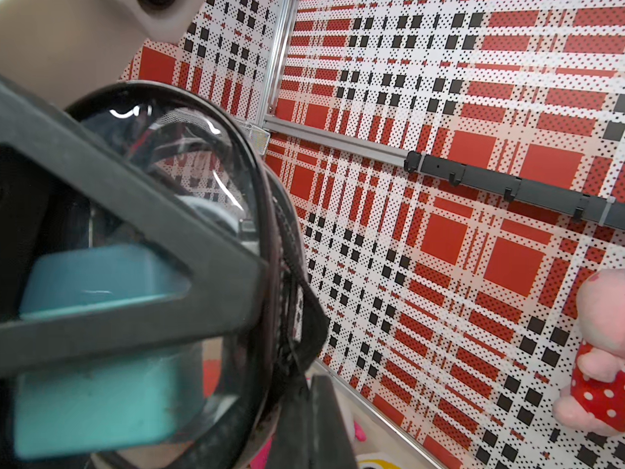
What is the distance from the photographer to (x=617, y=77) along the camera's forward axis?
43.9 cm

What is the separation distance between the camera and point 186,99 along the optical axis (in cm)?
9.1

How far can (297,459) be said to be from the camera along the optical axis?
0.07 m

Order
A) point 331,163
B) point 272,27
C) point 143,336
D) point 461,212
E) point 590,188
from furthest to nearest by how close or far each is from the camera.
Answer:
point 272,27 > point 331,163 > point 461,212 > point 590,188 > point 143,336

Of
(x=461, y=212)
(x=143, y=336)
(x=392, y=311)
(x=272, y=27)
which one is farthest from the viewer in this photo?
(x=272, y=27)

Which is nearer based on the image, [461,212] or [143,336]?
[143,336]

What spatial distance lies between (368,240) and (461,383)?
294 millimetres

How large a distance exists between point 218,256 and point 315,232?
73.1 cm

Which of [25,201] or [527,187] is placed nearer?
[25,201]

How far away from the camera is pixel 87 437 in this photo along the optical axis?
3.05 inches

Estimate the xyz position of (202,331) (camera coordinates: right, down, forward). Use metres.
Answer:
(-0.023, 0.019, 0.070)

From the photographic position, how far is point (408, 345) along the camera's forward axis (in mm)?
668

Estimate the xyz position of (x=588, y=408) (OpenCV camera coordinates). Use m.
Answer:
(0.314, 0.184, 0.397)

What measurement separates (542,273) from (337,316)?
0.41m

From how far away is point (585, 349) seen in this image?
0.41 metres

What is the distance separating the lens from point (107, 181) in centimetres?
6.9

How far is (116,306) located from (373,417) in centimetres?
70.8

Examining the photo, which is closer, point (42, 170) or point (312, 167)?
point (42, 170)

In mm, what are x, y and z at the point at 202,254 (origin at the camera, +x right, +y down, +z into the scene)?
(-23, 4, 70)

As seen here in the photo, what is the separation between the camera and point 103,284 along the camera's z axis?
0.08 m

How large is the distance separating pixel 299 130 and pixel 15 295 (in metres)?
0.74

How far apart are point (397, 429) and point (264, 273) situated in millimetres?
702

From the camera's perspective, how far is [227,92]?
2.598ft
